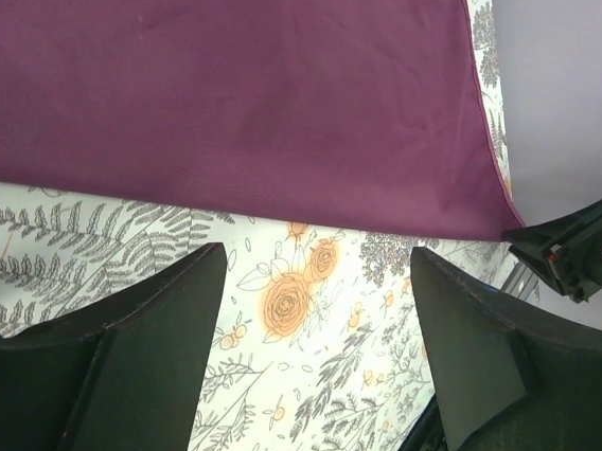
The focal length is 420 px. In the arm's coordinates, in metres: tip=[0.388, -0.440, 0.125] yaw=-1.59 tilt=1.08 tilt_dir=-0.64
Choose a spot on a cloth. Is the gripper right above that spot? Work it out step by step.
Cloth: at (284, 83)
Going straight down, the gripper lands at: (180, 227)
Offset right in the image ~ 0.065 m
Offset up in the image ~ 0.082 m
Image right, in the arm's axes = (cos(yaw), sin(yaw)) = (cos(-1.59), sin(-1.59)) = (-0.019, -1.000)
Image up, in the arm's axes = (-sin(yaw), cos(yaw)) = (1.000, -0.019)
Move = offset right * image right + offset up * image up = 0.065 * (-0.019, -1.000) + 0.082 * (1.000, -0.019) = (0.081, -0.067) m
Target = tip + move = (0.388, -0.440) + (0.081, -0.067) = (0.469, -0.507) m
Length of the move = sqrt(0.081**2 + (-0.067)**2) = 0.105 m
Lined up (within 0.02 m)? 0.105 >= 0.02, so no
